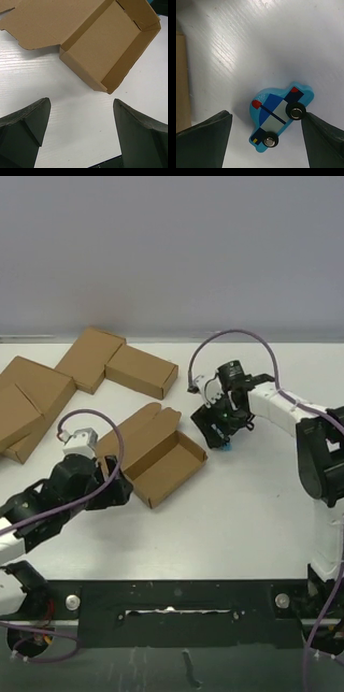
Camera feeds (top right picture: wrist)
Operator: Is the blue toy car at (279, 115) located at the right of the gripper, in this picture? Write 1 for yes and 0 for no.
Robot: 1
